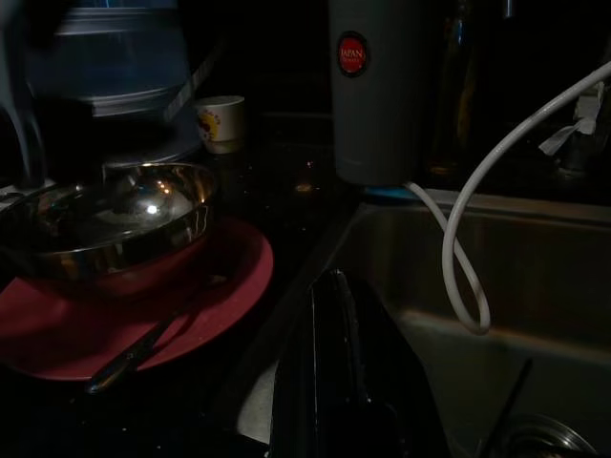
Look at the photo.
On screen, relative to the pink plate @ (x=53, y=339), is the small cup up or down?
Up.
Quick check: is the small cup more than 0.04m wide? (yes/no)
Yes.
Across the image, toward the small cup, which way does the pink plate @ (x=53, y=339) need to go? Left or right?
Right.
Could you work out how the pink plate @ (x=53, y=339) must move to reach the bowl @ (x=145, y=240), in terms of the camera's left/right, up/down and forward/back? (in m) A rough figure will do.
Right 0.07m / up 0.07m / back 0.02m.
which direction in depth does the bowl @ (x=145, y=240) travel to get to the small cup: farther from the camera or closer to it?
Farther.
